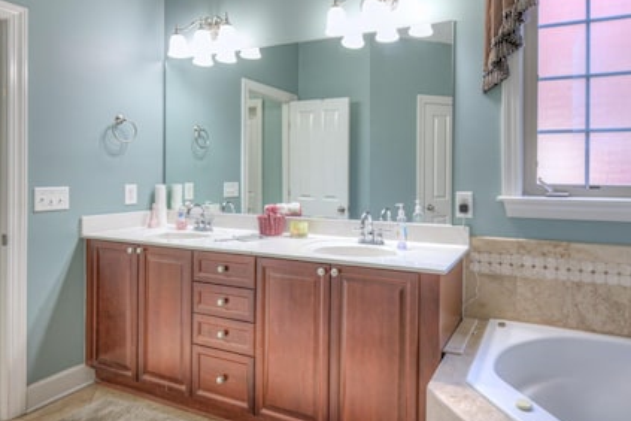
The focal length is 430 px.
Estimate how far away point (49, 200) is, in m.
2.29
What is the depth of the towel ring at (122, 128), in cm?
268.8
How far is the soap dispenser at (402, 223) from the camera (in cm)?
219.1
